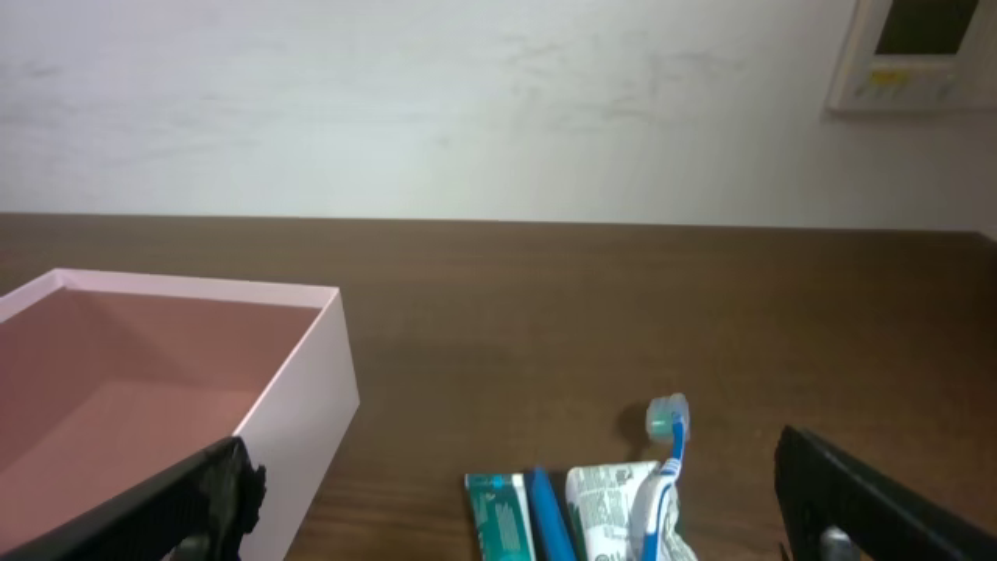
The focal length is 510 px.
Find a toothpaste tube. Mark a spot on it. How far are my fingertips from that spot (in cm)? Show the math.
Where the fingertips would meet: pixel (493, 464), depth ≈ 9.5 cm
Toothpaste tube: pixel (496, 491), depth ≈ 27.6 cm
Forward = object depth − fingertip depth = 27.6 − 9.5 = 18.1 cm
Right of the fingertips ≈ 0.1 cm
Down from the fingertips ≈ 8.1 cm
Total distance = √(forward² + right² + down²) = √(18.1² + 0.1² + 8.1²) = 19.8 cm
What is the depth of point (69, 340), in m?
0.330
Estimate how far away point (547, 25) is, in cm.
52.2
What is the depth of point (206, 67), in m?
0.557
